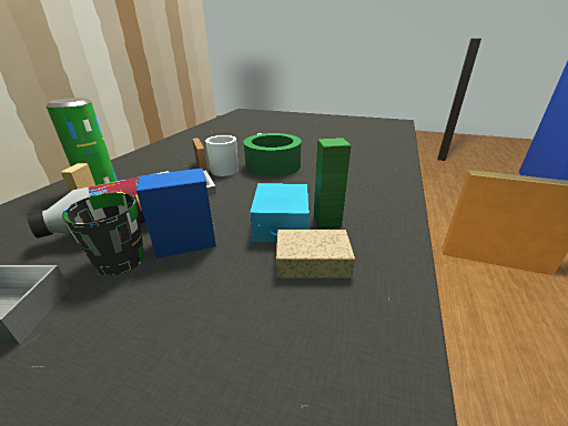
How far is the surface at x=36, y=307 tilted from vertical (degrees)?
about 0 degrees
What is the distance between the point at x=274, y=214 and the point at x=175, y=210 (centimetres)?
about 10.2cm
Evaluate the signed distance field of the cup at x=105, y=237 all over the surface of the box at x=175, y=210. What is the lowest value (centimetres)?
about 0.5cm
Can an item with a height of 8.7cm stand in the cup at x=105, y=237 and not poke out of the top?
no
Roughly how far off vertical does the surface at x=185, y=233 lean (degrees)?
about 0 degrees
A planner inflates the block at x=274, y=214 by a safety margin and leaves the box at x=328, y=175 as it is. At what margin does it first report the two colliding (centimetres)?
about 0.9cm
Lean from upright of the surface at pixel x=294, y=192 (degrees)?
about 90 degrees
